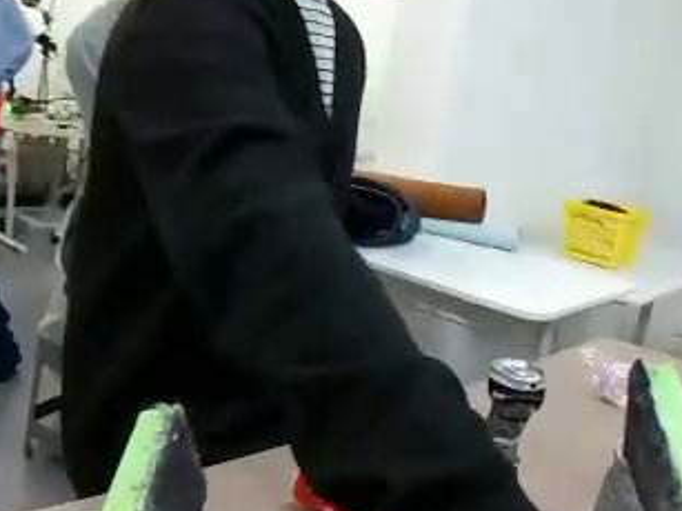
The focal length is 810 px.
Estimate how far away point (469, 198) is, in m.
2.18
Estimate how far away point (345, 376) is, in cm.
43.3
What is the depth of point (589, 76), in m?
2.74
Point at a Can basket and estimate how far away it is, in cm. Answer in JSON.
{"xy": [603, 227], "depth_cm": 248.1}
